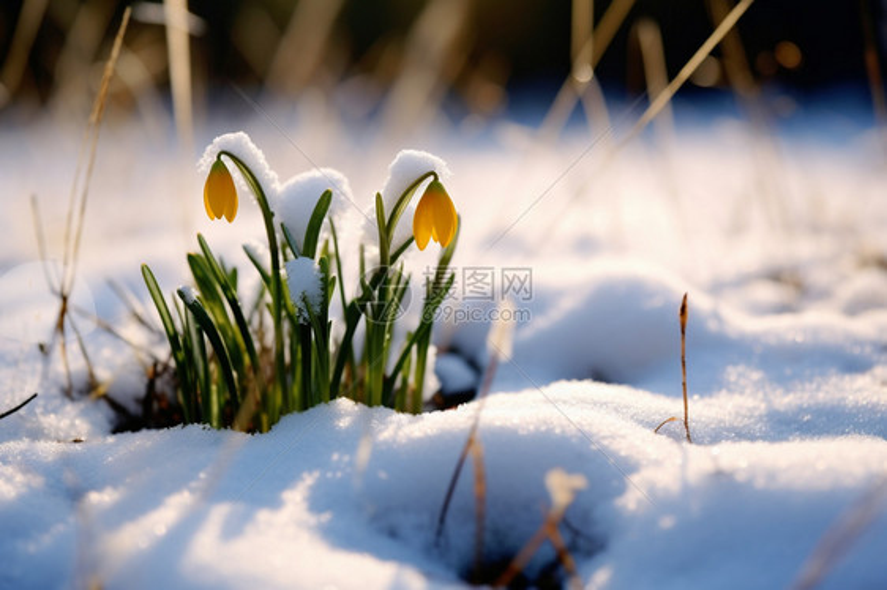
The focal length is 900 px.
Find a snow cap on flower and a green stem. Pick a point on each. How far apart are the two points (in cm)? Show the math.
Snow cap on flower: at (404, 180), depth ≈ 37.6 cm
Green stem: at (273, 264), depth ≈ 38.4 cm
Offset across the image ≈ 6.6 cm
Depth offset = 38.4 − 37.6 = 0.8 cm
Straight-line distance = √(offset across the image² + depth offset²) = √(6.6² + 0.8²) = 6.6 cm
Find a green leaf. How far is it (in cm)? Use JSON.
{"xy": [213, 341], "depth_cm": 39.1}
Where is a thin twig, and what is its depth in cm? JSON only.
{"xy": [684, 365], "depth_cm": 37.7}
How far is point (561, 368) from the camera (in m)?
0.512
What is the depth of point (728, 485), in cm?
33.1
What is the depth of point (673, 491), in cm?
33.2
